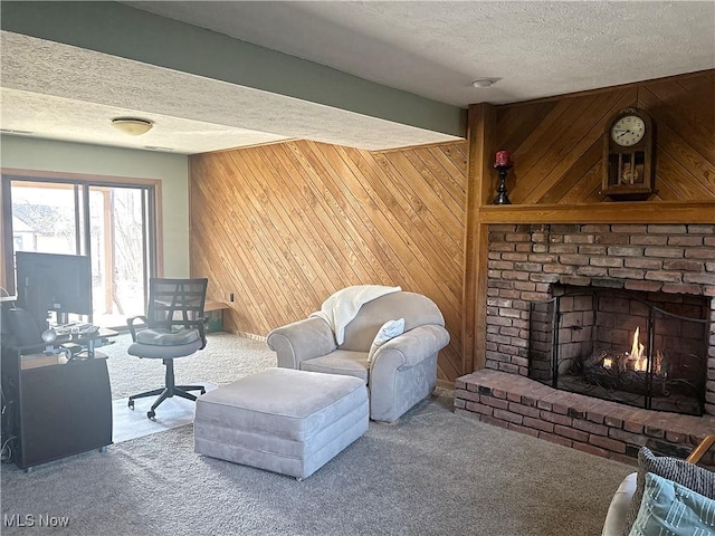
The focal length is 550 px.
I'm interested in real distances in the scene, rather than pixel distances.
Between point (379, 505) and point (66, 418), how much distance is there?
1.87 m

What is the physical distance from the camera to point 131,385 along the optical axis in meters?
4.74

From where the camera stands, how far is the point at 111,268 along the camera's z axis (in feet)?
23.1

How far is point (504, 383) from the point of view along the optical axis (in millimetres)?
3977

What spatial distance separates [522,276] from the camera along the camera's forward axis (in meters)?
4.24

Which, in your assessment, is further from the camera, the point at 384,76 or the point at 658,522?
the point at 384,76

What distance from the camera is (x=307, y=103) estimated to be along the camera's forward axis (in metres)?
3.21

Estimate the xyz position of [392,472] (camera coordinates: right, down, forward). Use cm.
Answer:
(20, 115, 312)

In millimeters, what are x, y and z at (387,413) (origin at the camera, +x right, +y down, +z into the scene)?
(203, 998, 3791)

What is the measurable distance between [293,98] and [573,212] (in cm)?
206

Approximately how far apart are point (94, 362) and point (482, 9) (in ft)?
9.36

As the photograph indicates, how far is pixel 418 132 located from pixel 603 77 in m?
1.30

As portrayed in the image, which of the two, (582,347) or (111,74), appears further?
(582,347)

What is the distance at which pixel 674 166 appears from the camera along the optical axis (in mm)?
3590

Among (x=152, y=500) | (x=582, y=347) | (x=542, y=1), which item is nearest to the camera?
(x=542, y=1)

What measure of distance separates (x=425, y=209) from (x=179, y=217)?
12.7 feet

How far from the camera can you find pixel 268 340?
4.14 m

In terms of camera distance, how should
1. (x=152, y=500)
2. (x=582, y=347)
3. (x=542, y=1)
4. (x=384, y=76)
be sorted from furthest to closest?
1. (x=582, y=347)
2. (x=384, y=76)
3. (x=152, y=500)
4. (x=542, y=1)

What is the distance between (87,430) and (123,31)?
2260 mm

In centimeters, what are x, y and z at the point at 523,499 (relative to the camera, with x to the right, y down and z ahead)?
(85, 119, 284)

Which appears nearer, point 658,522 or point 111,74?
point 658,522

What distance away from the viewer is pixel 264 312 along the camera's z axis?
6551 millimetres

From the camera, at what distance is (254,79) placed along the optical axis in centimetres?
287
